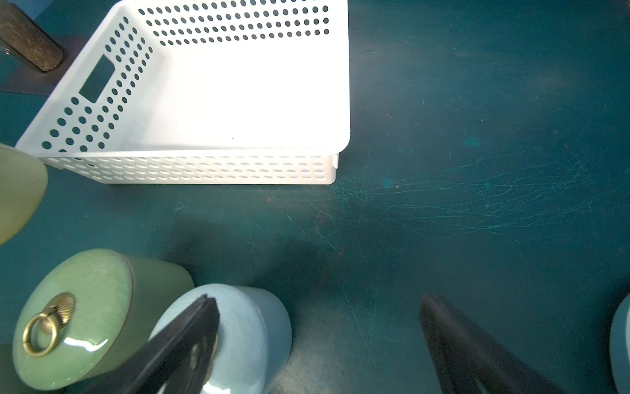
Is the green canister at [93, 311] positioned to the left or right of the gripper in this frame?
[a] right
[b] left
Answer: b
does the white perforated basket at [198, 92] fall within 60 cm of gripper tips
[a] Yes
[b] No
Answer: a
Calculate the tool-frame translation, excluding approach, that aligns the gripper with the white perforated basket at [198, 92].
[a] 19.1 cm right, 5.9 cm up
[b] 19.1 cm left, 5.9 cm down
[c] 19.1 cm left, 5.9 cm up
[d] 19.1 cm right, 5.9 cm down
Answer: c
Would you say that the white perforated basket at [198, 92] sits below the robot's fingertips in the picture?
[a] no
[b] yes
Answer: a
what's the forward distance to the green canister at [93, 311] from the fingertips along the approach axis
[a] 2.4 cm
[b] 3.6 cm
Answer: b
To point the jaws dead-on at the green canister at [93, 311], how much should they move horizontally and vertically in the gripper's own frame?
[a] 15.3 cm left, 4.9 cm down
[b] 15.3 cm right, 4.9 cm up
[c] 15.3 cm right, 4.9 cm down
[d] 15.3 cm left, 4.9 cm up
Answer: a
